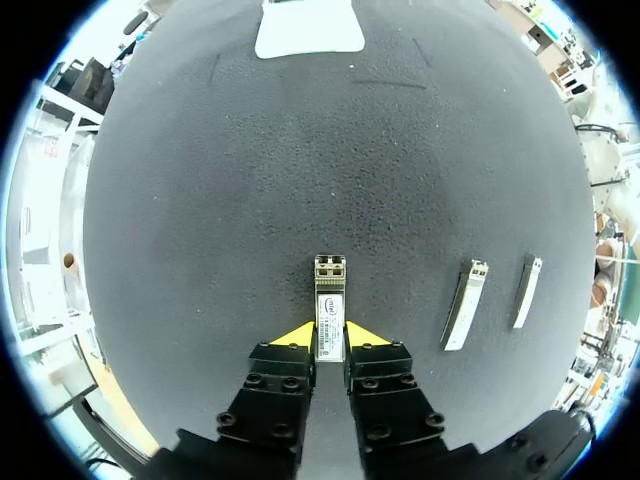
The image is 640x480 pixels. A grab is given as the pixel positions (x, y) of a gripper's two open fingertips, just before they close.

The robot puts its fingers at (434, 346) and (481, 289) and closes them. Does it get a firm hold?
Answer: No

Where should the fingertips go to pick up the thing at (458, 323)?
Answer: [[440, 304], [482, 307]]

